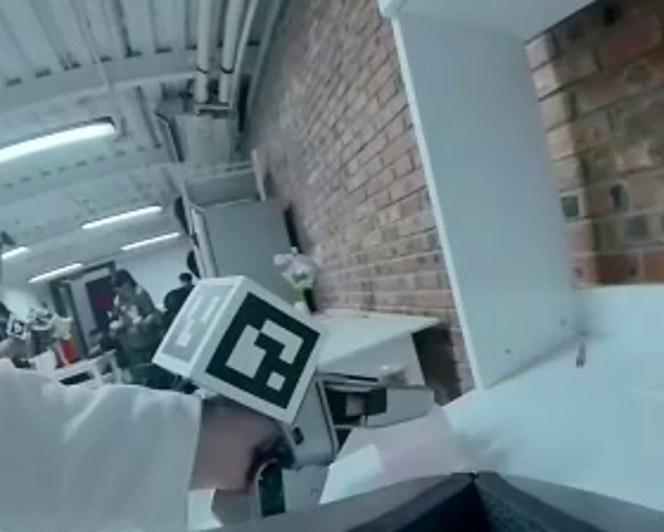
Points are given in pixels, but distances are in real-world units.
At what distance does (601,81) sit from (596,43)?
0.065m

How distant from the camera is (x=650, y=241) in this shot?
394mm

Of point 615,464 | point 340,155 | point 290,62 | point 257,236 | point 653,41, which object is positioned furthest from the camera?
point 257,236

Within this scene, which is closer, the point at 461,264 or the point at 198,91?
the point at 461,264

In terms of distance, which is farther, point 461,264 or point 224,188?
point 224,188

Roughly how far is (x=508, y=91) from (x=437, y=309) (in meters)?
0.724

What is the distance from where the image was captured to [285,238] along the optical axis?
2465mm

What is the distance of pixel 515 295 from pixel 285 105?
2.022m

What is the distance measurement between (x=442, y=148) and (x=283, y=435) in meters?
0.363

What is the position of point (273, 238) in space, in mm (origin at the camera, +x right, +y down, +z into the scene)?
(-372, -173, 2444)

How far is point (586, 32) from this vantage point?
16.69 inches

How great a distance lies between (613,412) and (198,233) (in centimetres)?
244.7

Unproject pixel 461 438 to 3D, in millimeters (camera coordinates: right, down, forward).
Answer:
(124, 183, 336)

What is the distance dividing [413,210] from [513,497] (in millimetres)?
1028

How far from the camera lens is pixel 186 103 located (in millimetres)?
3300

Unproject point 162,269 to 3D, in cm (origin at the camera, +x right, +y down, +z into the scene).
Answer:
(-198.3, 2.4, 442.0)

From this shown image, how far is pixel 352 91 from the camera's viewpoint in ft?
4.220

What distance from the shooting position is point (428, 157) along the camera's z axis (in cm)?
42.1

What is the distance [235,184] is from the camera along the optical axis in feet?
9.796

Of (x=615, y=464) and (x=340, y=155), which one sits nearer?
(x=615, y=464)

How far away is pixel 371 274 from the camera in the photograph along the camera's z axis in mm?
1491

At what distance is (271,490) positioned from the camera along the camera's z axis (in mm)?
225

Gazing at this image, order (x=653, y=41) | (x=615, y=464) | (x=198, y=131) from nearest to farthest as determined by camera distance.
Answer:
(x=615, y=464) < (x=653, y=41) < (x=198, y=131)
